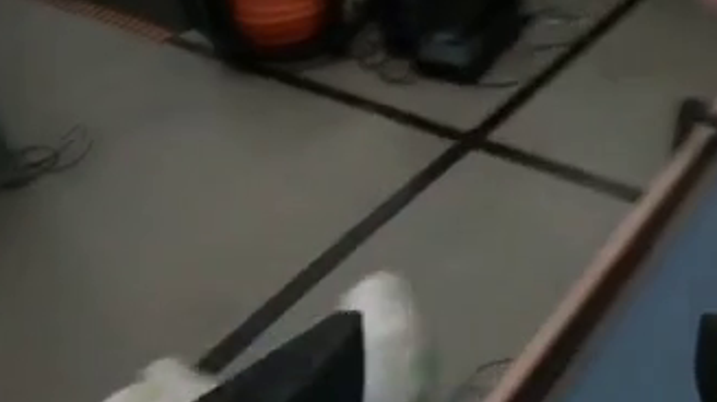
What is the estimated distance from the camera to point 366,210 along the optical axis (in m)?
2.209

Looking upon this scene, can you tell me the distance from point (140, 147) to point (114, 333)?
3.078 ft

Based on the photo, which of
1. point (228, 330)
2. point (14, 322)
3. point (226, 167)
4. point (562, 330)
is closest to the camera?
point (562, 330)

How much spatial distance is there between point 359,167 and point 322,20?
0.916 m

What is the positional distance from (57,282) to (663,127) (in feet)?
6.347

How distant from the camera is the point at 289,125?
2.703m

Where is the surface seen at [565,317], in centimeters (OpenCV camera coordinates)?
(17.9, 10.1, 59.3)

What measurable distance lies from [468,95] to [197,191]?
1.016 metres

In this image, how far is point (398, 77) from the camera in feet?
9.318

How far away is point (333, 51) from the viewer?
3.107 m

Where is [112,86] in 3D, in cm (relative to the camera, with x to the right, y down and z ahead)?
(-100.6, -47.8, 319.3)

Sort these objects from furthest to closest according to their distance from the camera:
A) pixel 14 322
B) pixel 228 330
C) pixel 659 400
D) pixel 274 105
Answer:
pixel 274 105, pixel 14 322, pixel 228 330, pixel 659 400

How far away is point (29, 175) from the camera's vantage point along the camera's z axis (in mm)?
2732

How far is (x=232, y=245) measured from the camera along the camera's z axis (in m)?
2.202

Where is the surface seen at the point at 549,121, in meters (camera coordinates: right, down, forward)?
(0.662, -0.278, 2.391)

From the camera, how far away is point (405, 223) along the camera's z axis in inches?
83.55

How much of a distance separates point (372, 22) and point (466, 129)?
0.939m

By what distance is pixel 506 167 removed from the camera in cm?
223.7

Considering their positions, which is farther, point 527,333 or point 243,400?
point 527,333

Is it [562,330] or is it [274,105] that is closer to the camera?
[562,330]

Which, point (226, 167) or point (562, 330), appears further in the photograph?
point (226, 167)

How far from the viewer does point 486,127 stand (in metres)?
2.439

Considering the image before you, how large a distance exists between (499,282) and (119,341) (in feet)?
3.317
